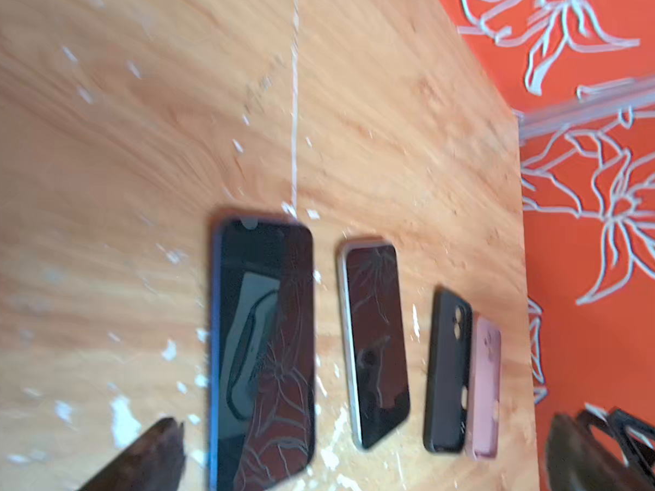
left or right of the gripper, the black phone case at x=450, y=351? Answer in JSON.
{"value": "right"}
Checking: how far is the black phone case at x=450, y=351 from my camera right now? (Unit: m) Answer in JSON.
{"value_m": 0.400}
